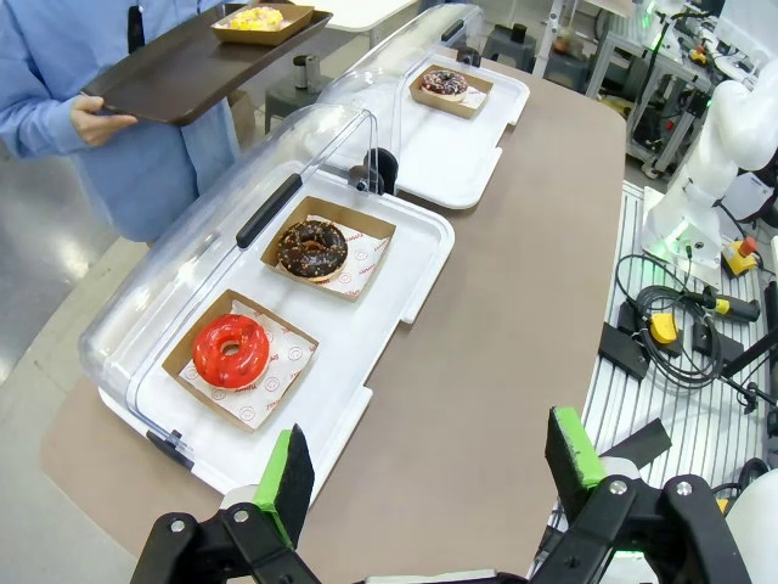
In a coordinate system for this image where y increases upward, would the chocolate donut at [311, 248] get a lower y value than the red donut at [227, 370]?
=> no
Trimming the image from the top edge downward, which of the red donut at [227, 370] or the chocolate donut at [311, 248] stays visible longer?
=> the red donut
